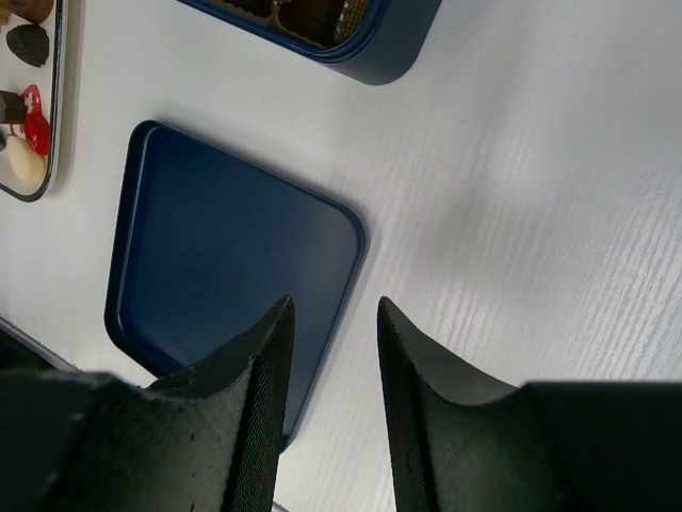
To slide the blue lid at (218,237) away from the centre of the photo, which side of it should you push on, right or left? right
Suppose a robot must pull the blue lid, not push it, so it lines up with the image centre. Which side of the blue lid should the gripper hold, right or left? right
